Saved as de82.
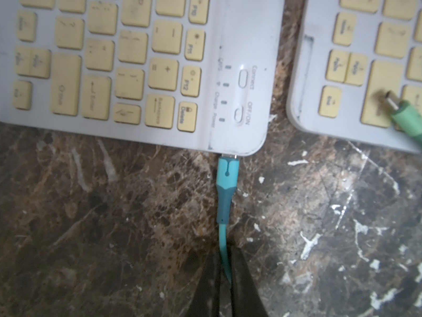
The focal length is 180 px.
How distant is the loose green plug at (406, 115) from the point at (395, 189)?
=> ~3.8 centimetres
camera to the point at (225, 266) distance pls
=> ~9.4 centimetres
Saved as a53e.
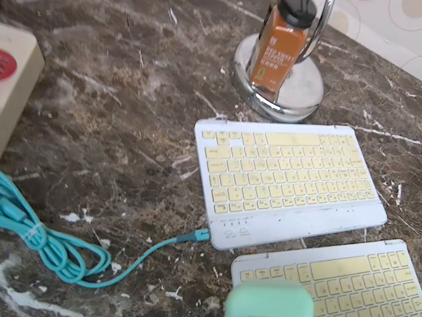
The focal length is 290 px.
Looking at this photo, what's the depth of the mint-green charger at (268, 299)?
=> ~7.7 centimetres
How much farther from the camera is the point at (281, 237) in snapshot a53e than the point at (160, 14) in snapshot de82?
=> 21.8 centimetres
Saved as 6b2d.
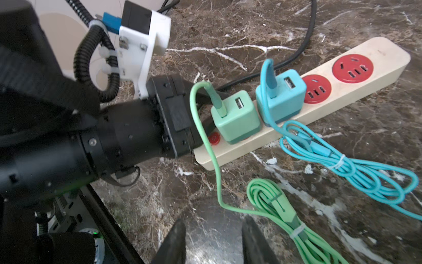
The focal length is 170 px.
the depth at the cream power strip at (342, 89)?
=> ~18.2 centimetres
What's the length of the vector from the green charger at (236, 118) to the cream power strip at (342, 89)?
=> ~12.0 centimetres
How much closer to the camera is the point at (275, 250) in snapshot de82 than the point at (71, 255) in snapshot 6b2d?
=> 11.0 centimetres
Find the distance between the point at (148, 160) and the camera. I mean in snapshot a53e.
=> ~32.8 centimetres
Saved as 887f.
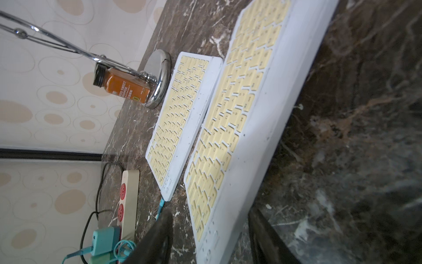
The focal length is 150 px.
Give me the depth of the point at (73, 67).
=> ~52.5 centimetres
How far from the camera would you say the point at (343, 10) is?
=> ~12.2 centimetres
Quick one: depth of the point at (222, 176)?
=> ~14.5 centimetres
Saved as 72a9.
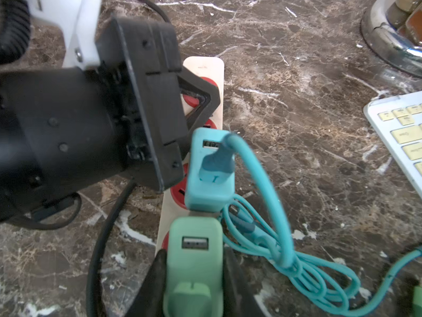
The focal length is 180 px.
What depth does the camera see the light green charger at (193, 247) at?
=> ~7.9 centimetres
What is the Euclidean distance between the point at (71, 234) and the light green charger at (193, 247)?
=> ~14.1 centimetres
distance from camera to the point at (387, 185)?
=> ~18.4 centimetres
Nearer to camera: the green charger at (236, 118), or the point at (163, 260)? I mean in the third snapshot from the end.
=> the point at (163, 260)
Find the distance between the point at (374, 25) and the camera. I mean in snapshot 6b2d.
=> ~22.8 centimetres
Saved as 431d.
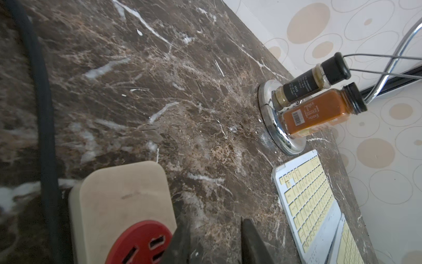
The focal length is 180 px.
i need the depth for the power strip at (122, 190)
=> ~9.4 centimetres
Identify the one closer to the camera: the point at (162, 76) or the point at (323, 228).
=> the point at (162, 76)
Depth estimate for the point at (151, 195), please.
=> ~10.3 centimetres
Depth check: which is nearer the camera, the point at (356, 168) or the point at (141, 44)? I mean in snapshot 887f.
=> the point at (356, 168)
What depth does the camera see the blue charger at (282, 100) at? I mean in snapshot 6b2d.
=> ~15.5 centimetres
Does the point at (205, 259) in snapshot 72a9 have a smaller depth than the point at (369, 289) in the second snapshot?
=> yes
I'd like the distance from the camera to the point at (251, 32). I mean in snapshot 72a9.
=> ~25.9 centimetres
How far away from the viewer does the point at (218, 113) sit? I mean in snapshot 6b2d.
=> ~16.9 centimetres
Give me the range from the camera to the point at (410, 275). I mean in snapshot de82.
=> ~8.6 centimetres
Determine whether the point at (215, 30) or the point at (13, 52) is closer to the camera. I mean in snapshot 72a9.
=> the point at (13, 52)
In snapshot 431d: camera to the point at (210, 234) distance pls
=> ~15.5 centimetres
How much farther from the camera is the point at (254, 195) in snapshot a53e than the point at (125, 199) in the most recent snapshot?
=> 23.3 centimetres
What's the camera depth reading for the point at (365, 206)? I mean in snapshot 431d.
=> ~61.1 centimetres
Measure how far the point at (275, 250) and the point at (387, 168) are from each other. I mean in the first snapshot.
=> ~7.1 centimetres
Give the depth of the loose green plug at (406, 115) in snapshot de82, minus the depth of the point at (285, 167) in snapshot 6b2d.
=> -12.9 centimetres
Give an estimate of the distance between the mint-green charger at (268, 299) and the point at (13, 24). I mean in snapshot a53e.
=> ~40.8 centimetres
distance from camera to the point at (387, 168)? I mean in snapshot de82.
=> ~8.5 centimetres
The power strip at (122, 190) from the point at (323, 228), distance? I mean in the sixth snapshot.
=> ~35.3 centimetres
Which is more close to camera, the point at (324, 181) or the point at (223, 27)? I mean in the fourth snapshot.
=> the point at (324, 181)
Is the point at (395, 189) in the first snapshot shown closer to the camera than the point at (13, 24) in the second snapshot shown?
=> yes
